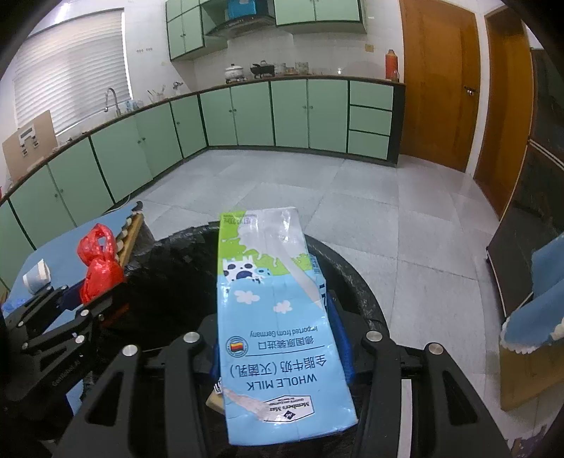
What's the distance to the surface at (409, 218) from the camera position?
approx. 1.1 meters
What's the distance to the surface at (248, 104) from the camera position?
approx. 1.9 meters
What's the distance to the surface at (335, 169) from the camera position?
approx. 1.7 meters
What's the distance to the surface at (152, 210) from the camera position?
approx. 1.4 meters
